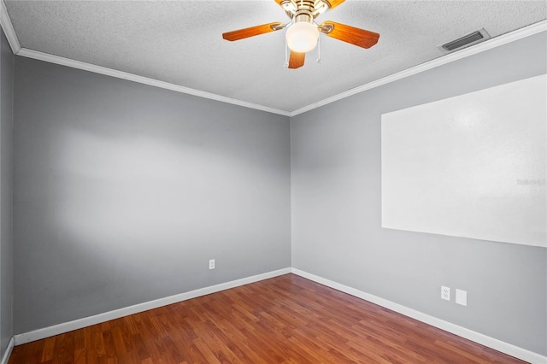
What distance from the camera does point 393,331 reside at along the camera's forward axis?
8.14ft

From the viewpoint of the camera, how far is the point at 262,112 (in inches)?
160

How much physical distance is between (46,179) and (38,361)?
1500 millimetres

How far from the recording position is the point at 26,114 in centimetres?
239

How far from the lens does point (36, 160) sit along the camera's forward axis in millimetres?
2422

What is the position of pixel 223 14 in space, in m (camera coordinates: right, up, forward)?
(-0.36, 1.21, 1.92)

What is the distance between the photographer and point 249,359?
2.12m

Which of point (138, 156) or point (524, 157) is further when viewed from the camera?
point (138, 156)

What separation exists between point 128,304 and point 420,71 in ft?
12.9

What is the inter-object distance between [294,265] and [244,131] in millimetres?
2241

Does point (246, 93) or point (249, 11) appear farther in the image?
point (246, 93)

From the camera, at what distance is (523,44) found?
2125 millimetres

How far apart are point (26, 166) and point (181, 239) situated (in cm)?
162

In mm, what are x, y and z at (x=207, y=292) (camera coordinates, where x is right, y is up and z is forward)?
(-848, -1417, 3398)

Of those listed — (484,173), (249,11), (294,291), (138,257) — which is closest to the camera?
(249,11)

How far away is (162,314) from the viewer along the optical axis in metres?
2.86

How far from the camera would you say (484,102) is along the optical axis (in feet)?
7.55

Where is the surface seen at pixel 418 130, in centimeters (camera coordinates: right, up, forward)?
(149, 53, 273)

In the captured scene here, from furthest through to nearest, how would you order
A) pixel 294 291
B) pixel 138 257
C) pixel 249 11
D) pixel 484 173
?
pixel 294 291
pixel 138 257
pixel 484 173
pixel 249 11

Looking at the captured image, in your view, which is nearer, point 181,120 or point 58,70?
point 58,70

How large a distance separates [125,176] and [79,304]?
51.9 inches

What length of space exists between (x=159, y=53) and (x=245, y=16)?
1015 millimetres

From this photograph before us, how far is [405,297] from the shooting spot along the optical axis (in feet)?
9.27
